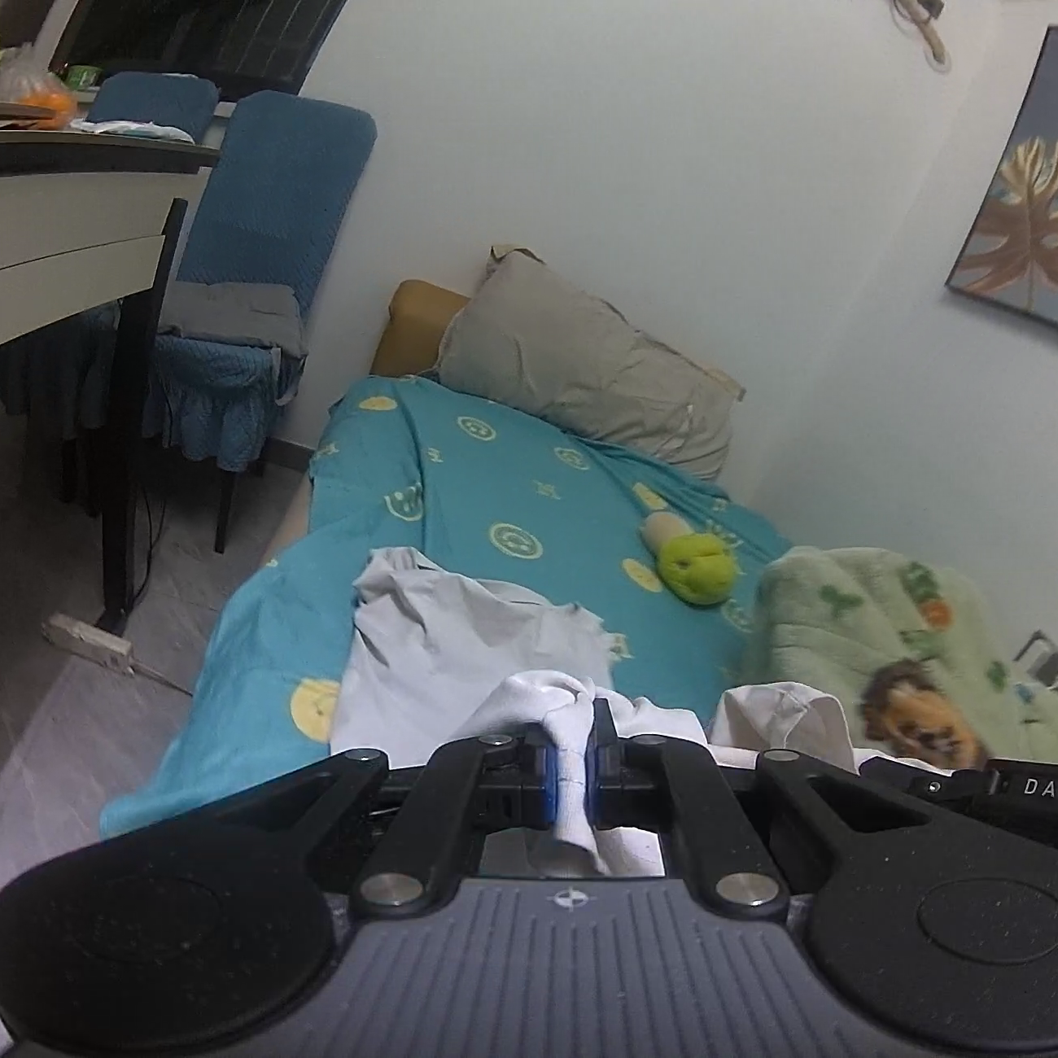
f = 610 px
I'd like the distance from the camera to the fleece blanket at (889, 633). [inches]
21.9
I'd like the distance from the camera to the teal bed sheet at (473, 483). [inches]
35.7
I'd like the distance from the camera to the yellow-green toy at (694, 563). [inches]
36.0
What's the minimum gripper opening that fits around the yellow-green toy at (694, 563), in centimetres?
10.2
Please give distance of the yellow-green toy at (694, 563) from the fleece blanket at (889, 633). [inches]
15.3
